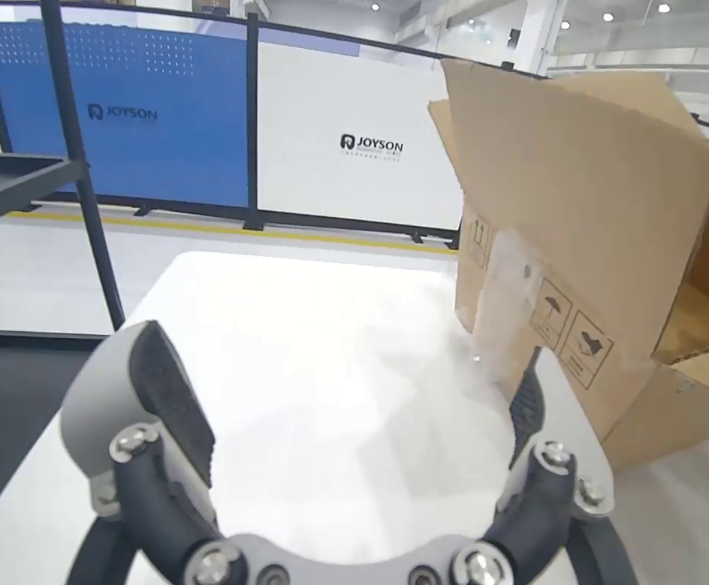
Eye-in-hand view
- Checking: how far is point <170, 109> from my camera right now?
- around 211.1 cm
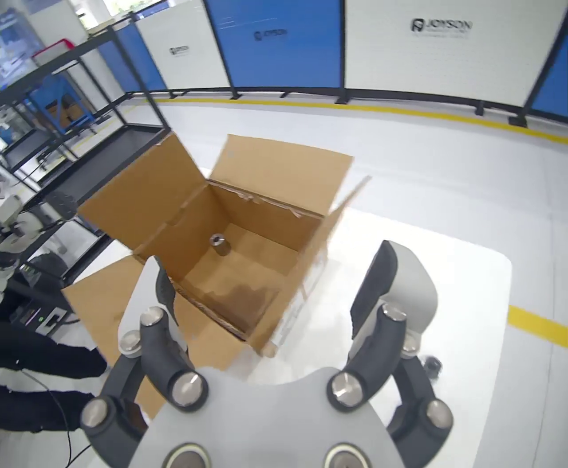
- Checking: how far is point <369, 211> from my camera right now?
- around 133.9 cm
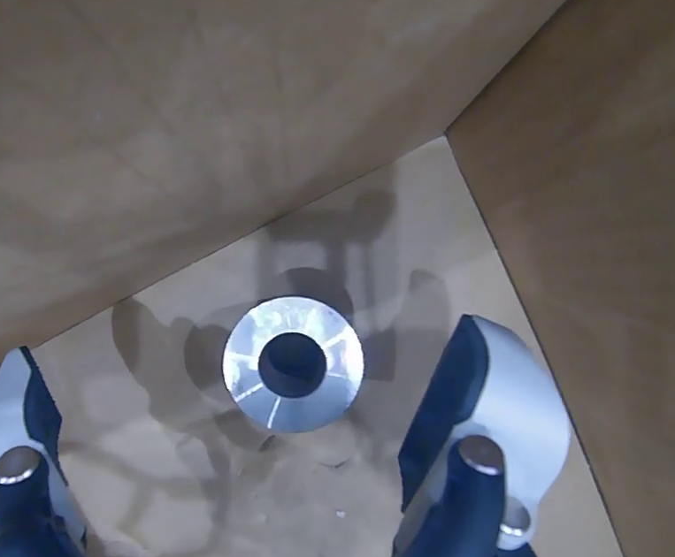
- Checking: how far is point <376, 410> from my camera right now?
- around 17.9 cm
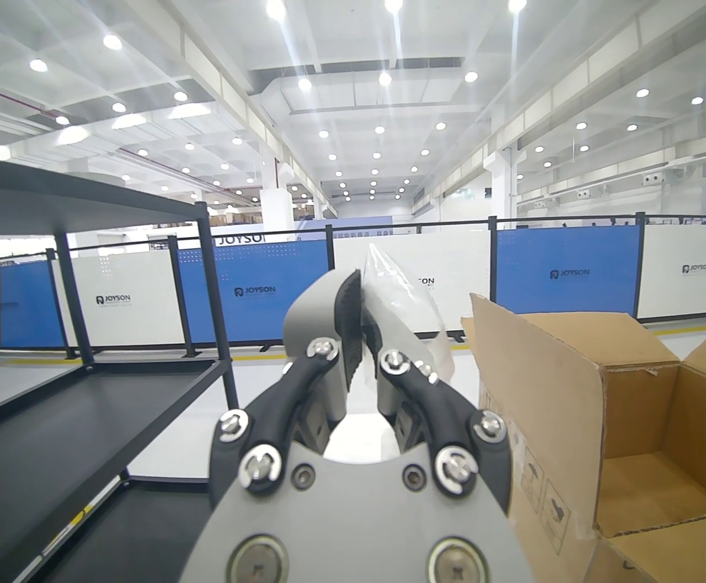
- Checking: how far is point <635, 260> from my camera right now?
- around 231.4 cm
